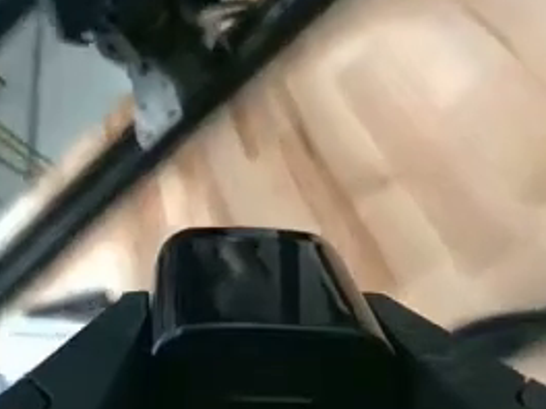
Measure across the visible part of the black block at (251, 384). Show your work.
Real span ≈ 3.2 cm
Edges: (150, 377), (404, 396)
Span in pixels = √((404 − 150)² + (396 − 377)²) = 255 px
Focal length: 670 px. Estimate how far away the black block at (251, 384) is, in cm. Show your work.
Depth = focal length × real span ÷ span in pixels = 670 × 3.2 ÷ 255 = 8.4 cm
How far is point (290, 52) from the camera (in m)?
0.547
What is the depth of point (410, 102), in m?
0.422
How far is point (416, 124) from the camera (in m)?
0.409
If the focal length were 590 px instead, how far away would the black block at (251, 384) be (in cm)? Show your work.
Depth = focal length × real span ÷ span in pixels = 590 × 3.2 ÷ 255 = 7.4 cm
